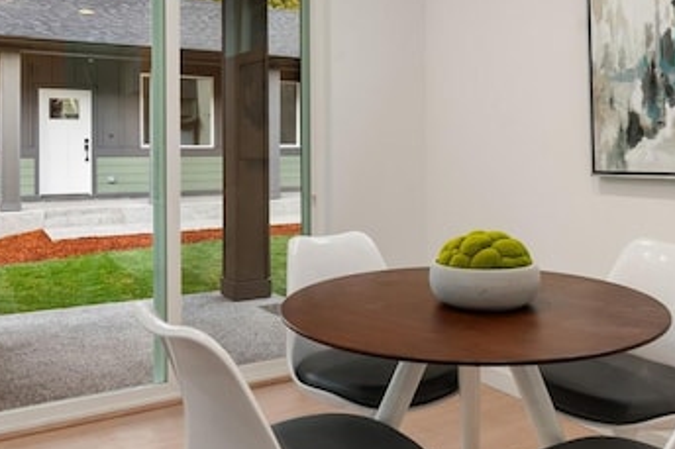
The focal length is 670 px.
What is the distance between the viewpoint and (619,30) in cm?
269

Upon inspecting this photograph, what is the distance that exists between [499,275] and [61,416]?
2286mm

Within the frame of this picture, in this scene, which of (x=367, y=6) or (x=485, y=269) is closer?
(x=485, y=269)

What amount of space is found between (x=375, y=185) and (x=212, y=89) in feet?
3.35

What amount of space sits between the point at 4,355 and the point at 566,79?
281 cm

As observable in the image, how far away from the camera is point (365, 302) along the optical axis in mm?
1870

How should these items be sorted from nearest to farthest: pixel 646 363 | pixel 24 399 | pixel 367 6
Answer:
pixel 646 363 → pixel 24 399 → pixel 367 6

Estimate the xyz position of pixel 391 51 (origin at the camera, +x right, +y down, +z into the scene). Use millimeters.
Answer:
(312, -983, 3766)

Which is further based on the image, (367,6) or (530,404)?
(367,6)

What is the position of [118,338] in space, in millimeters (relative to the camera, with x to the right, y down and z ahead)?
(-1059, 552, 3369)

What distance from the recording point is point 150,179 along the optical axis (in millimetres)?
3270

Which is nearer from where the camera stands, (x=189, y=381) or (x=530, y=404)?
(x=189, y=381)

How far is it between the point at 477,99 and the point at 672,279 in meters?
1.67

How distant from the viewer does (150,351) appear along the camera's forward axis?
3.39 meters

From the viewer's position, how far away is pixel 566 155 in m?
3.04

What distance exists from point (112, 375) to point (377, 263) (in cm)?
150

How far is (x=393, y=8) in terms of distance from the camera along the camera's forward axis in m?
3.76

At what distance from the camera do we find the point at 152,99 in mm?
3238

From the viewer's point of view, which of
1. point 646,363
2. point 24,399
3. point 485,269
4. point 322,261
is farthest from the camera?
point 24,399

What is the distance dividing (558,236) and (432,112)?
114 cm

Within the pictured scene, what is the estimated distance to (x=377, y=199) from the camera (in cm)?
377

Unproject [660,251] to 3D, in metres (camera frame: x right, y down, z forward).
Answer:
(1.11, 0.09, 2.23)

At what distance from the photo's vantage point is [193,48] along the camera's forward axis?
337 cm
